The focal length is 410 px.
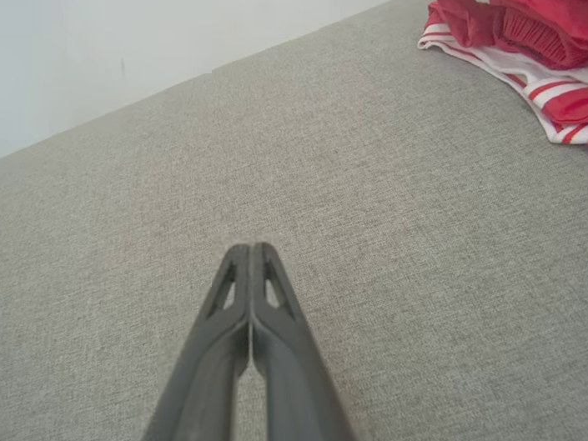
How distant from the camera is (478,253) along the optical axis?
0.181 m

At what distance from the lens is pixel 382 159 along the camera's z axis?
231 millimetres

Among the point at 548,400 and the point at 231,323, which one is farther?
the point at 548,400

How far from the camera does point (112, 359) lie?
190 millimetres

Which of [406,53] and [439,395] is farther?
[406,53]

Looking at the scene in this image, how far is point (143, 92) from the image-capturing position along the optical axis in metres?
0.623

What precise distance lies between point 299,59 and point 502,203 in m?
0.237

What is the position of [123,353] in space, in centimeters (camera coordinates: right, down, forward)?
(-8.2, 6.4, 19.1)

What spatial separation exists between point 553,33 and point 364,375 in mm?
210

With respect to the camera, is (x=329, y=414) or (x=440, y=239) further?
(x=440, y=239)

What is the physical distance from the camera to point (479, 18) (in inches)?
10.57

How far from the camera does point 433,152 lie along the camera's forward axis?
8.87 inches

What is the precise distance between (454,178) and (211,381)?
0.582 ft

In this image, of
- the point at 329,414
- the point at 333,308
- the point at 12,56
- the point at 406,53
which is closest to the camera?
the point at 329,414

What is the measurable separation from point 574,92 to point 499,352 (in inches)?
5.55

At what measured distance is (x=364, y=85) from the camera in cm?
29.4

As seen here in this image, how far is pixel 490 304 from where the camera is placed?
16.6cm

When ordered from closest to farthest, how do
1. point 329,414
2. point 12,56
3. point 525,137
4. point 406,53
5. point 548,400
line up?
1. point 329,414
2. point 548,400
3. point 525,137
4. point 406,53
5. point 12,56

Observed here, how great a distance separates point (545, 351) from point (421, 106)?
6.21 inches

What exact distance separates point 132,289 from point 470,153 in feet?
0.628

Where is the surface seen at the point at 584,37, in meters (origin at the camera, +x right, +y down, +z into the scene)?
(0.135, -0.086, 0.195)

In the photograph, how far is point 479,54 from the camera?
0.894ft

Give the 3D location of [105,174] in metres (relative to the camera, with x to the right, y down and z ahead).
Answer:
(-0.146, -0.035, 0.307)
